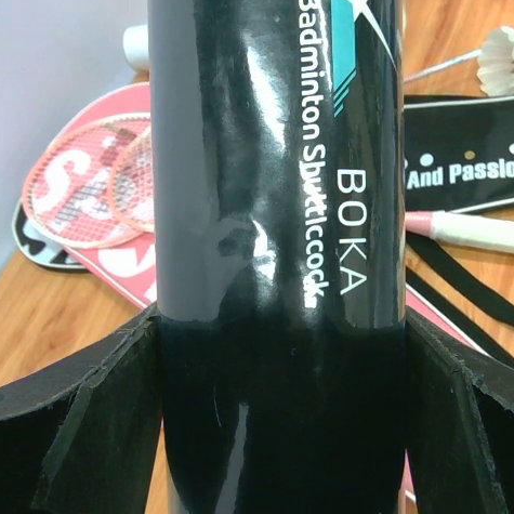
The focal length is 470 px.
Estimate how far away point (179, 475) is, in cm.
11.1
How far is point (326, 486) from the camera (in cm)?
10.1
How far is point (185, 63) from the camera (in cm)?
10.1
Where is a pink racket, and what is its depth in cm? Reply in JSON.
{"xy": [68, 206], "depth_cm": 55.2}
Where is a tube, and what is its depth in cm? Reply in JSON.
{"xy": [275, 67], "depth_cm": 9.6}
